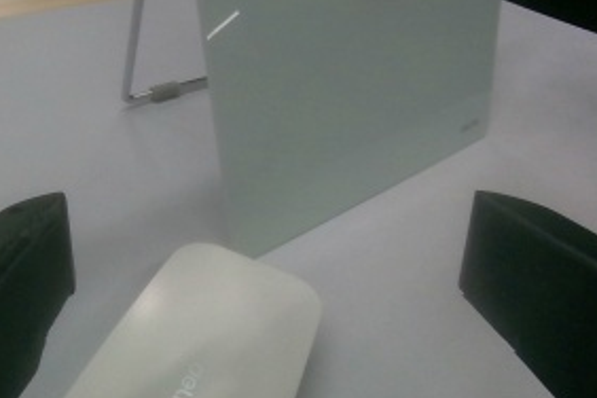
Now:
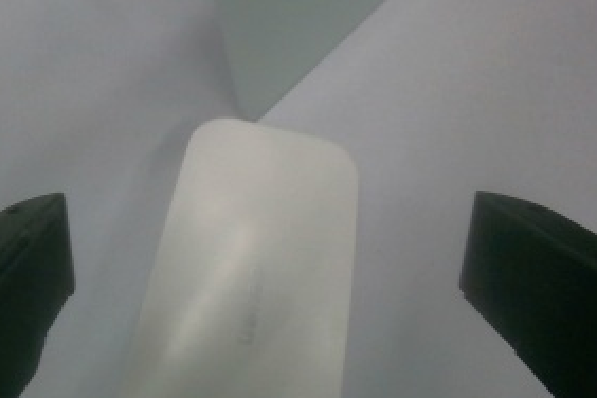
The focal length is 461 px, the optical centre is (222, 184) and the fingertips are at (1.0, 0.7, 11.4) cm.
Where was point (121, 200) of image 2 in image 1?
[101, 302]
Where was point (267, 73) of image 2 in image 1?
[260, 220]
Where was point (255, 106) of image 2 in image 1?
[244, 248]
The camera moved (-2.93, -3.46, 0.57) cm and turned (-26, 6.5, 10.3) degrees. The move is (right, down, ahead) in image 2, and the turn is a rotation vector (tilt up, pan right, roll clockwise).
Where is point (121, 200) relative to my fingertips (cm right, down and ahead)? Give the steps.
Same point in image 1: (101, 302)
Lens distortion: small
With the camera's turn undone = (101, 302) rotated by (26, -6.5, -10.3) degrees = (51, 115)
Shift in y = 115 - 200 = -85 px
Pixels from centre = 115 - 184 = -69 px
Depth = (focal length * move down - pixels from centre * move ahead) / shift = (461 * (-3.46) - (-69) * 0.57) / (-85) = (-1595.06 - (-39.33)) / (-85) = -1555.73 / (-85) = 18.3 cm
Right of the camera = (x - centre x) * depth / focal length = (121 - 222) * 18.3 / 461 = -4.0 cm
Down from the camera = (y - centre y) * depth / focal length = (200 - 184) * 18.3 / 461 = 0.6 cm
Offset = (right, down, depth) - fingertips = (-4.0, 0.6, 18.3) - (1.0, 0.7, 11.4) = (-5.0, -0.1, 6.9) cm
Between the fingers? no
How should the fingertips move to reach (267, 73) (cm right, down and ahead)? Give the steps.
Same point in image 1: (260, 220)
Lens distortion: small
With the camera's turn undone = (260, 220) rotated by (26, -6.5, -10.3) degrees = (194, 0)
Shift in x = 194 - 267 = -73 px
Pixels from centre = 194 - 222 = -28 px
Depth = (focal length * move right - pixels from centre * move ahead) / shift = (461 * (-2.93) - (-28) * 0.57) / (-73) = (-1350.73 - (-15.96)) / (-73) = -1334.77 / (-73) = 18.3 cm
Right of the camera = (x - centre x) * depth / focal length = (267 - 222) * 18.3 / 461 = 1.8 cm
Down from the camera = (y - centre y) * depth / focal length = (73 - 184) * 18.3 / 461 = -4.4 cm
Offset = (right, down, depth) - fingertips = (1.8, -4.4, 18.3) - (1.0, 0.7, 11.4) = (0.8, -5.1, 6.9) cm
Between the fingers? no
